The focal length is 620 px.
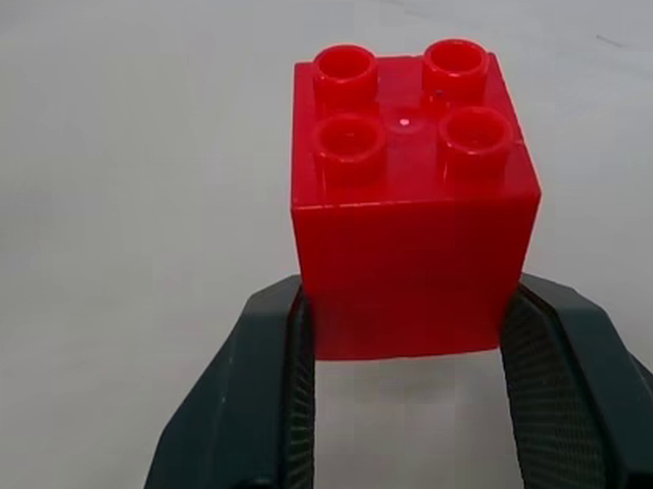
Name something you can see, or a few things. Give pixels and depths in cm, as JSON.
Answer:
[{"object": "red cube", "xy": [408, 205], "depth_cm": 7.6}]

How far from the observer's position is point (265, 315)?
0.079 meters

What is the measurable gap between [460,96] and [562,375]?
39 millimetres

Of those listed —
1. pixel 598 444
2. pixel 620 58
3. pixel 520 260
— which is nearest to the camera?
pixel 598 444

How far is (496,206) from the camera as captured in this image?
76 millimetres

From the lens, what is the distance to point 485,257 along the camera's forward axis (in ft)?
0.269

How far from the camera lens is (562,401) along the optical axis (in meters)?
0.069

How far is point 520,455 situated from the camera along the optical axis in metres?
0.083

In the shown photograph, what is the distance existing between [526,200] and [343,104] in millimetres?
28

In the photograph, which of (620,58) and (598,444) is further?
(620,58)

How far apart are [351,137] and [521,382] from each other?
0.040 m

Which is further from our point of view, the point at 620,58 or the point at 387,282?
the point at 620,58

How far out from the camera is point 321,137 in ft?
0.257

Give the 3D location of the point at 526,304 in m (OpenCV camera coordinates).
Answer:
(0.027, 0.008, 0.083)

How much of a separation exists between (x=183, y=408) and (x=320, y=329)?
0.091ft

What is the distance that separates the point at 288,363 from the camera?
0.237 feet

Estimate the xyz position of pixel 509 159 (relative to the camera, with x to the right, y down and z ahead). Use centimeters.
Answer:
(2.3, -1.1, 7.9)

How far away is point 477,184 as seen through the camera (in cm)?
7.7
